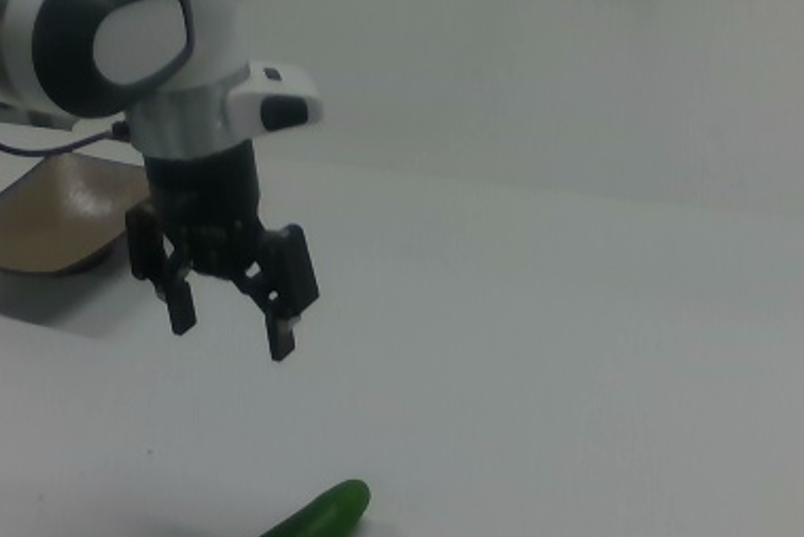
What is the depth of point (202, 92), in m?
0.817
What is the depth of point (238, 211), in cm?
87.1
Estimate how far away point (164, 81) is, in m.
0.810
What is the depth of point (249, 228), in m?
0.881
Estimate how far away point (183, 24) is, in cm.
76.8
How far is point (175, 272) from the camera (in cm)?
92.5
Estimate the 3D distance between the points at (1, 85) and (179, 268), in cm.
21.7
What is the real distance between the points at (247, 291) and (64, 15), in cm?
25.7
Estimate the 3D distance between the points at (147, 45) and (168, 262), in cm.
21.9
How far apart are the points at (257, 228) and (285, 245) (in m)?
0.033
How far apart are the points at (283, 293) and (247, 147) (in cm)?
10.3
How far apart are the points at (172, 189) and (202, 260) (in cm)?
7.4
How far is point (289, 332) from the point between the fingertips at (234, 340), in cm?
6.0
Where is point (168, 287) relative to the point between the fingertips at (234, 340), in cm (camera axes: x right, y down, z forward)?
-4.7, -4.0, -0.8
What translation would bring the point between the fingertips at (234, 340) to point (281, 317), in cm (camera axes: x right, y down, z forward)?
3.8, -2.0, -5.0
